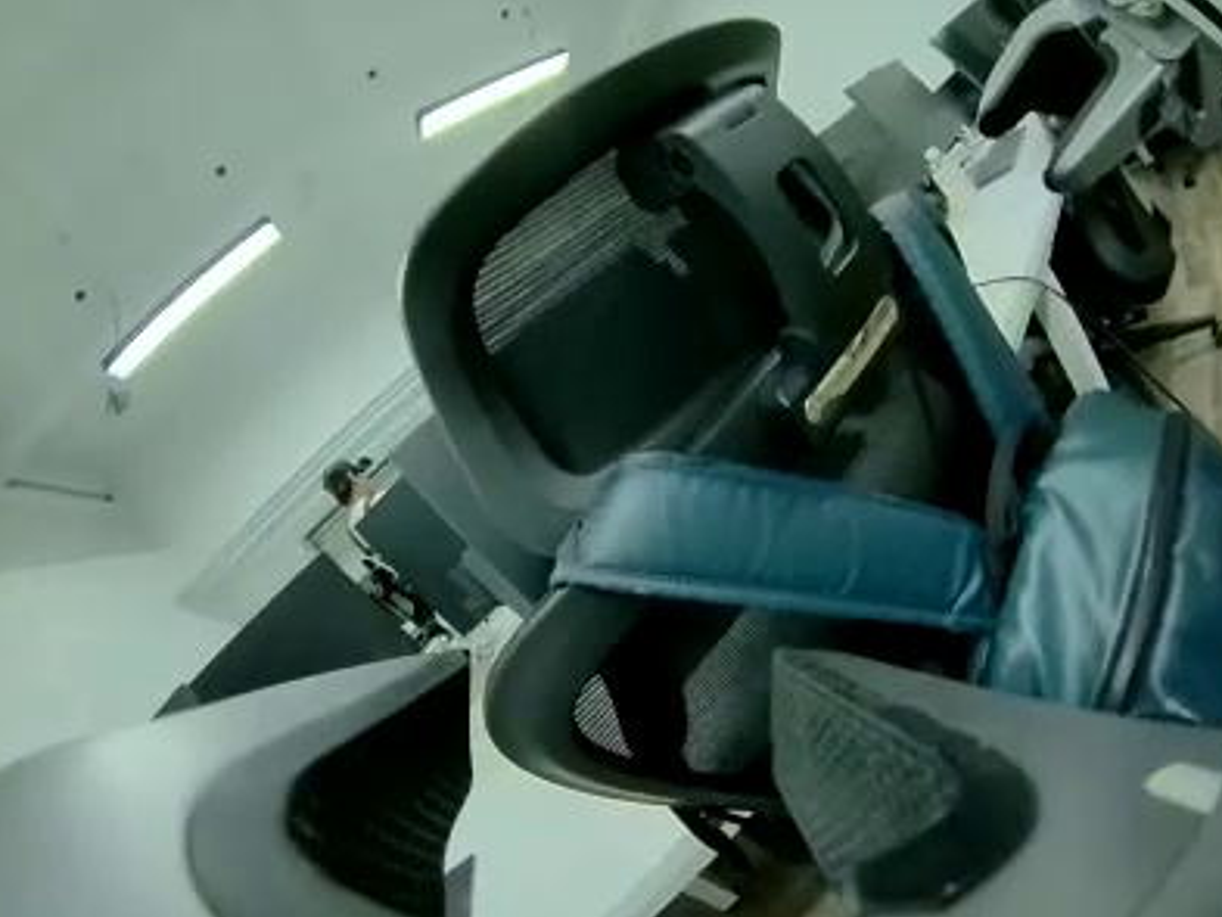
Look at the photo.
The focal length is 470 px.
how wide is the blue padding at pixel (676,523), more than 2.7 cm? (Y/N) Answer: Y
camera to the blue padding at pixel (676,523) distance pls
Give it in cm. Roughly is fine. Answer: 19 cm
